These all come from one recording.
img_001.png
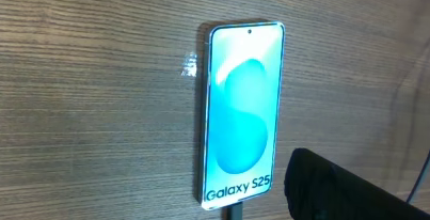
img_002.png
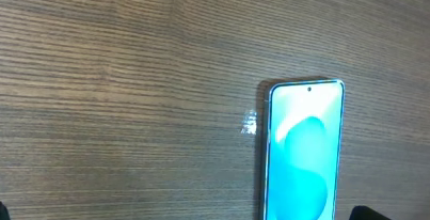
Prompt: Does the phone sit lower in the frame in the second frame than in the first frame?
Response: Yes

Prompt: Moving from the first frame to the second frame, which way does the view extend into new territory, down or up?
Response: Up

